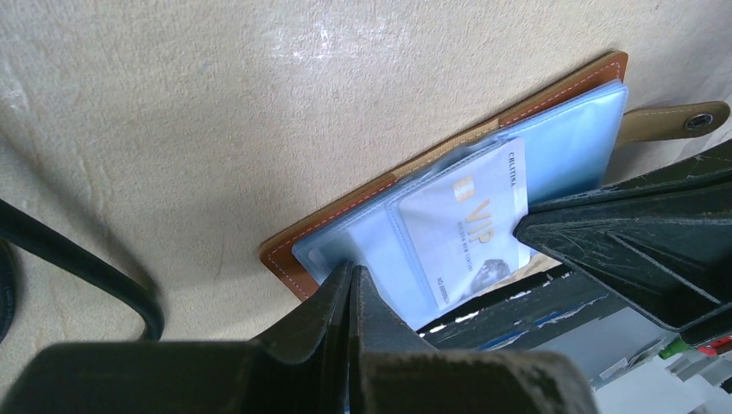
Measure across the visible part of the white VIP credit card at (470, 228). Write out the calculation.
Physical size ≈ 5.5 cm
Opposite edges: (416, 255), (526, 201)
Apparent size = √((526 − 416)² + (255 − 201)²) = 123 px
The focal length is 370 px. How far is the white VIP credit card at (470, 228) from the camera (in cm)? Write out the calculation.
Depth = focal length × physical size ÷ apparent size = 370 × 5.5 ÷ 123 = 16.5 cm
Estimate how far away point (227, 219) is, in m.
0.120
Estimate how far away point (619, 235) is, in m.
0.154
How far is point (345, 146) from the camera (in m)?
0.121
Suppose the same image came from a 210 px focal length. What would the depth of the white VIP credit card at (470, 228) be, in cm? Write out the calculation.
Depth = focal length × physical size ÷ apparent size = 210 × 5.5 ÷ 123 = 9.4 cm
